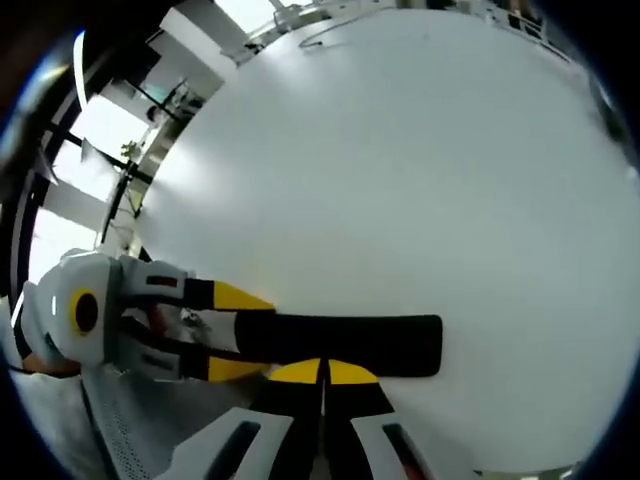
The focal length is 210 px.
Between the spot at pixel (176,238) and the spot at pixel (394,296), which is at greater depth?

spot at pixel (176,238)

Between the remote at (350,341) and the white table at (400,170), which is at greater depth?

white table

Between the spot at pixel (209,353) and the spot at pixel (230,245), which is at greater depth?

spot at pixel (230,245)

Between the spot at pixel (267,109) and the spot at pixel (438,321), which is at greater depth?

spot at pixel (267,109)

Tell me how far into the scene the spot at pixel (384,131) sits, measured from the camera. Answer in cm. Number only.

16.8

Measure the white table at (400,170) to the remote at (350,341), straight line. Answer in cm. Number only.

13.3

